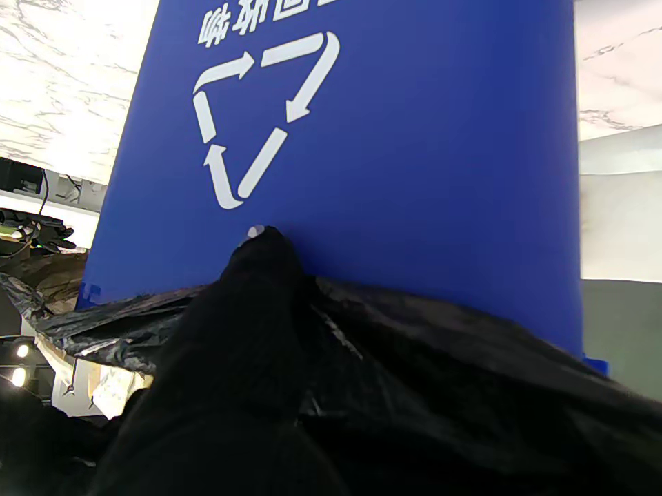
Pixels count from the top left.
the spot at (465, 158) depth (from camera) = 0.100 meters
the spot at (621, 85) depth (from camera) = 0.320 meters
the spot at (369, 118) depth (from camera) = 0.115 meters
